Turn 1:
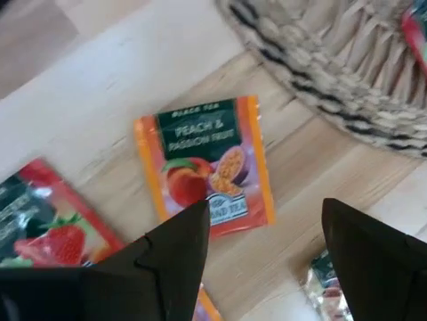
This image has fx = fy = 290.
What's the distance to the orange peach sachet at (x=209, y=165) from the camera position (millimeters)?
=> 157
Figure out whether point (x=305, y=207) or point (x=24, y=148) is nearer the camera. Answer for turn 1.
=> point (x=24, y=148)
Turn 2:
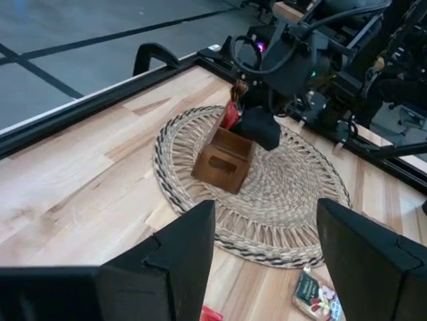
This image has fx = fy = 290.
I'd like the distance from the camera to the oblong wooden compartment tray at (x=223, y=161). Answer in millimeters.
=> 432
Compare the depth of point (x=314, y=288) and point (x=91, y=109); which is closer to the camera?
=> point (x=314, y=288)
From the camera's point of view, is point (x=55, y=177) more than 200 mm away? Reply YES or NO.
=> YES
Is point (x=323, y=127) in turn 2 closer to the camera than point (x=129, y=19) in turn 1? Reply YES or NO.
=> NO
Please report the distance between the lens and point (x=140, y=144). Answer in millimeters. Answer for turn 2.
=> 481
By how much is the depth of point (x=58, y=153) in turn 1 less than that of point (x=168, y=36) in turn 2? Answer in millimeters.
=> 2885
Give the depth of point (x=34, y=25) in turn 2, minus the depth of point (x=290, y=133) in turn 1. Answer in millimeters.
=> 2165
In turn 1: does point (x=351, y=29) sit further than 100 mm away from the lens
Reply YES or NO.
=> YES
